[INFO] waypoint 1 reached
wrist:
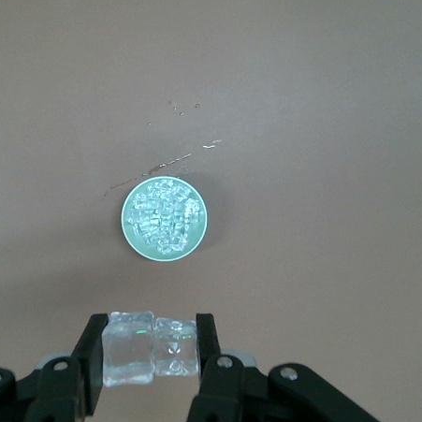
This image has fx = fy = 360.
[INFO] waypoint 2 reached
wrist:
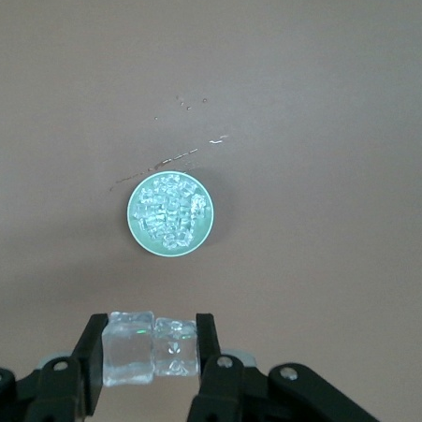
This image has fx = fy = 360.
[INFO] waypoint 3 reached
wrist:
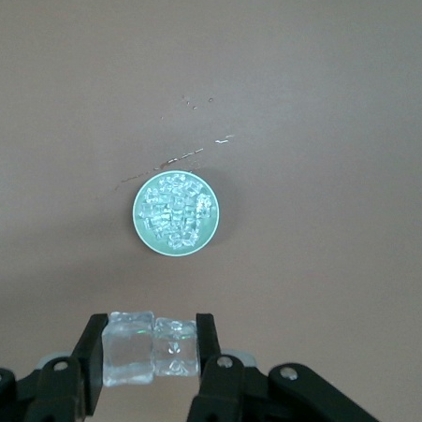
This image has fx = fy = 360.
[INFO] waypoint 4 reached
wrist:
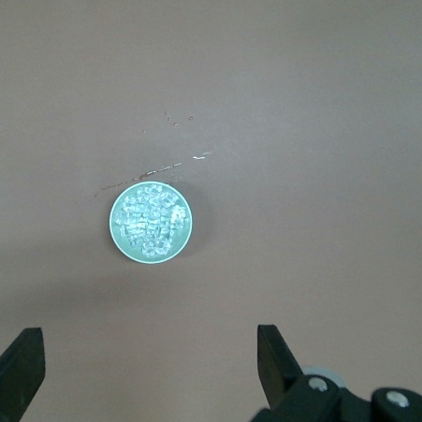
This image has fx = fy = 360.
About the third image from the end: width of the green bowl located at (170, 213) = 13.6 cm
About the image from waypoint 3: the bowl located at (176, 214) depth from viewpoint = 58.9 cm
